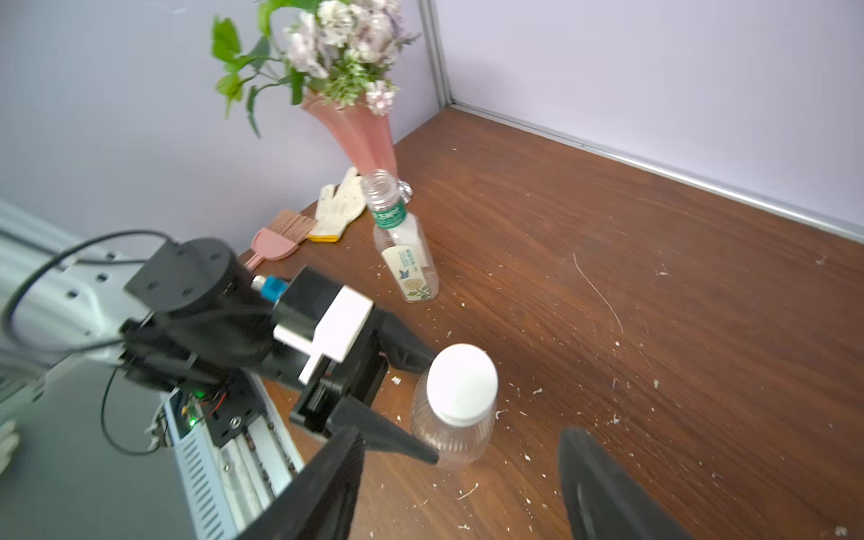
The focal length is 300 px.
The longest visible dimension of the labelled bottle at (397, 231) is twenty centimetres.
Side to side, the width of the small round white plastic cap at (463, 375) is about four centimetres.
The labelled bottle at (397, 231) is approximately seven centimetres in width.
From the viewpoint of this photo, the small round white plastic cap at (463, 375) is sixteen centimetres away.
From the camera's viewpoint, the farther of the labelled bottle at (397, 231) and the pink brush at (277, 239) is the pink brush.
The 3D distance between the labelled bottle at (397, 231) and the pink brush at (277, 239) comes to thirty-seven centimetres.
